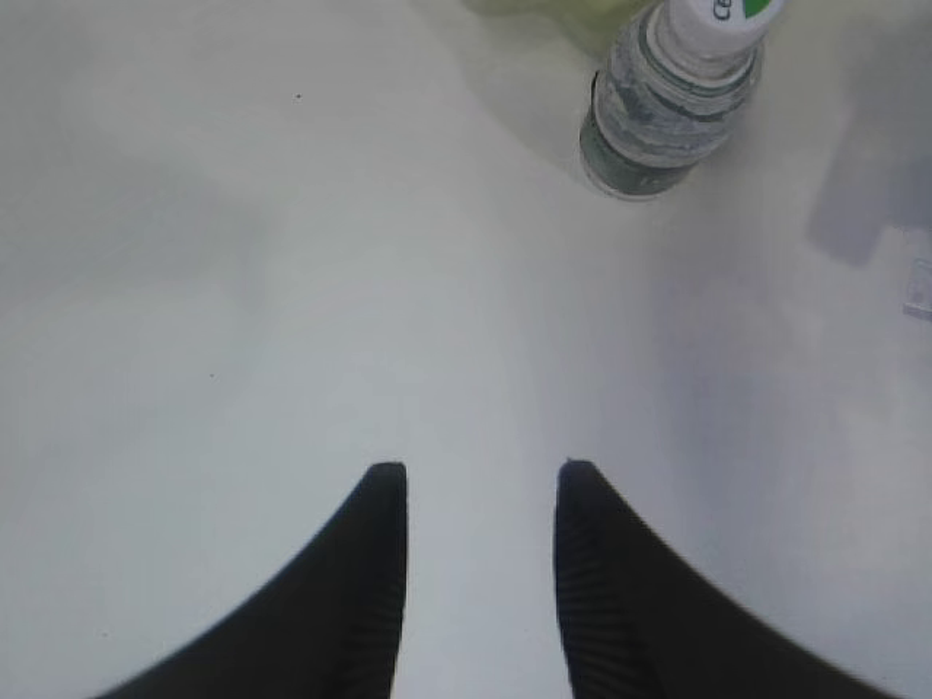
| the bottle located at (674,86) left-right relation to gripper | right |
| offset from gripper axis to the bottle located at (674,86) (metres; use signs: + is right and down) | 0.069, -0.064 |
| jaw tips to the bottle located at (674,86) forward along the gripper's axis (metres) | 0.165 |
